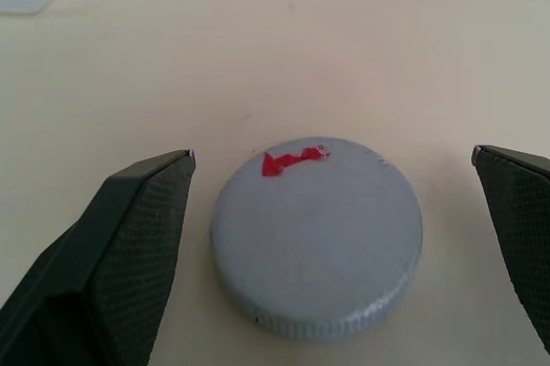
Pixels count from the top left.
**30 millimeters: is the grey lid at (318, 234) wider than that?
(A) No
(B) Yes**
(B)

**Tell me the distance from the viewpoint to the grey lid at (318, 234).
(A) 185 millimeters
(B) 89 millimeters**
(B)

